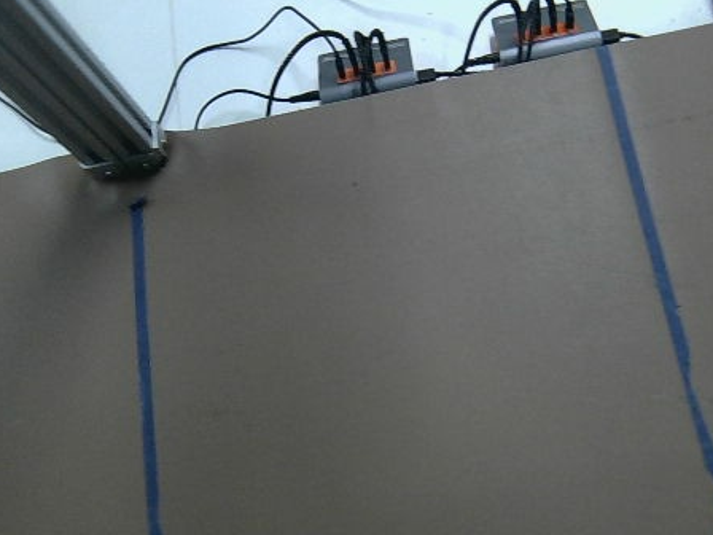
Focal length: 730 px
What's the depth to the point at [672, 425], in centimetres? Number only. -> 49.3
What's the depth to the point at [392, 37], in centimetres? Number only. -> 72.7
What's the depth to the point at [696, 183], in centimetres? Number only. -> 53.8
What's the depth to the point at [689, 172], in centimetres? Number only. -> 54.2
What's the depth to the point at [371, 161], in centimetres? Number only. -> 58.8
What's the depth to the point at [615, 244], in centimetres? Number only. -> 53.6
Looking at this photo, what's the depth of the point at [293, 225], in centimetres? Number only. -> 58.4
